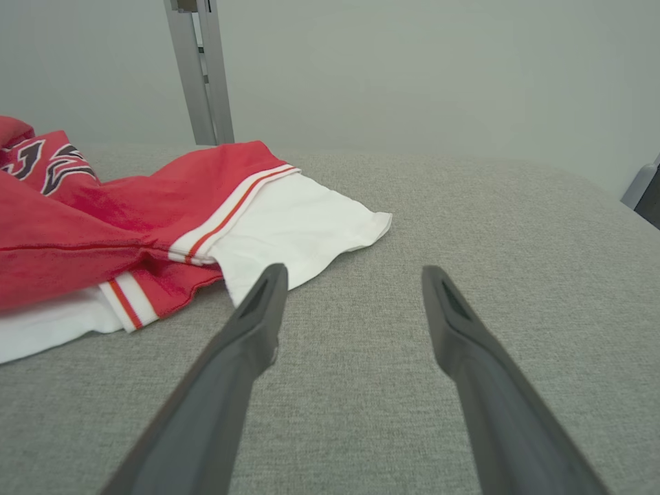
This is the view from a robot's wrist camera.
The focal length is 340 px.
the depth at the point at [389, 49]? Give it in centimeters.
57.8 cm.

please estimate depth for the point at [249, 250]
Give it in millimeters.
209 mm.

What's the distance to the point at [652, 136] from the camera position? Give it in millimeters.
697 mm.

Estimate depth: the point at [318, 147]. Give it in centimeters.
68.6 cm.

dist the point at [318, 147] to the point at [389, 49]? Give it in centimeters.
21.7 cm.

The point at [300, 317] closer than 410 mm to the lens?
Yes.

